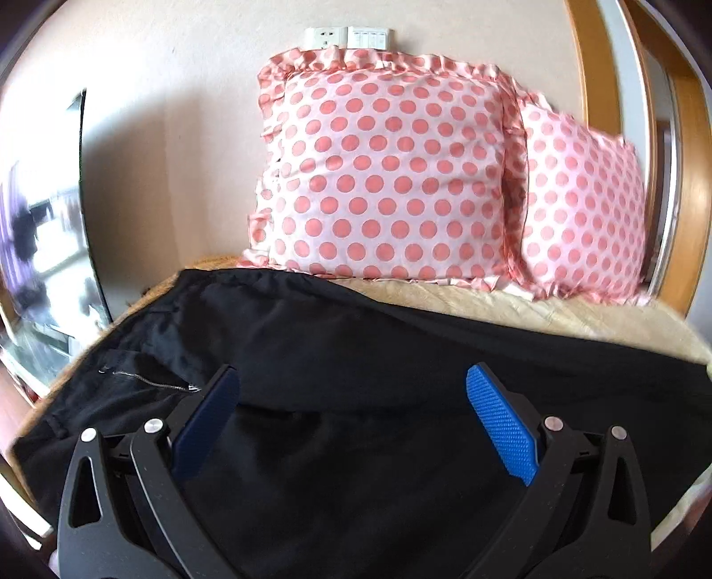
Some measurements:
nearer of the cream bedspread at (512, 307) and point (337, 337): point (337, 337)
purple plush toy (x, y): purple plush toy not visible
